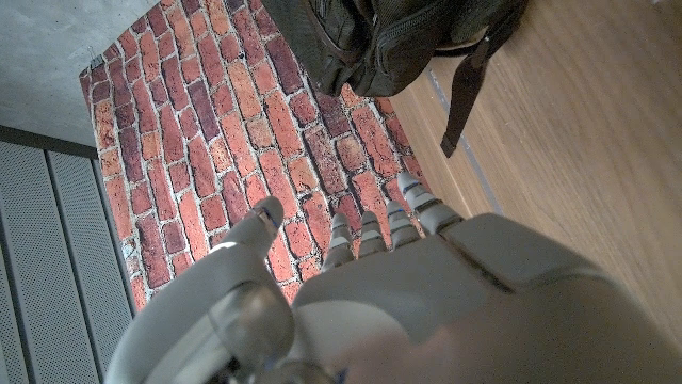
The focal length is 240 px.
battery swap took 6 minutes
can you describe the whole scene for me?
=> a grey robot hand with jointed fingers stretches out over a sheet with a red brick print. a dark bag with a dangling strap sits at the top, next to a wood-look surface. on the left there's a plain grey surface and some grey panels covered in tiny dots.
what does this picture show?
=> a grey robotic hand reaches over a brick-patterned surface, with a dark bag lying nearby.
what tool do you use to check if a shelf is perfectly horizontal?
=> a spirit level
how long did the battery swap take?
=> 6 minutes
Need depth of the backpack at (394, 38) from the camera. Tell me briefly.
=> Approximately 17.7 centimetres.
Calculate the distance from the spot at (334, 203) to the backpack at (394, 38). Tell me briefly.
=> They're about 43.9 centimetres apart.
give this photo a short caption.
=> robot hand over a brick-print surface
